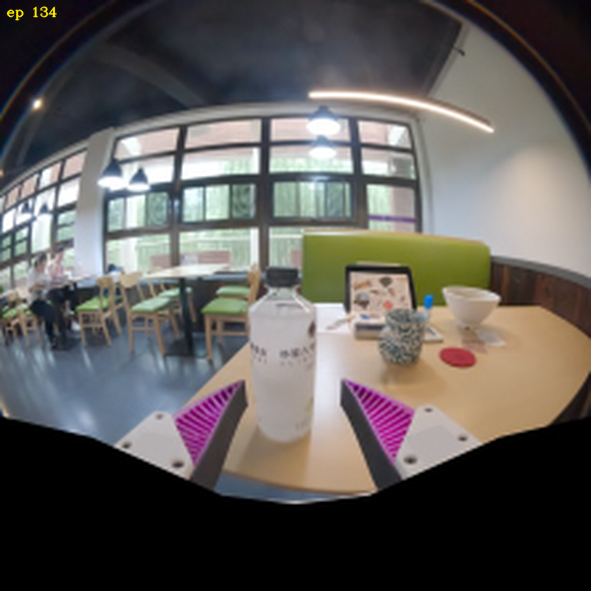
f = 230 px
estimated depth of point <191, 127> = 2.64 m
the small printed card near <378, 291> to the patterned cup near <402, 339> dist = 0.40 m
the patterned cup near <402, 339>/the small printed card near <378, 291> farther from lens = The small printed card
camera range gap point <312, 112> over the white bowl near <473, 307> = 2.13 m
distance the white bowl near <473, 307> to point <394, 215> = 2.86 m
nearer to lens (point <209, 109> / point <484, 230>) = Point <484, 230>
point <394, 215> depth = 2.93 m
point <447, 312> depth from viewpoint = 0.71 m
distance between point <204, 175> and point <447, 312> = 3.40 m
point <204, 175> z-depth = 2.86 m
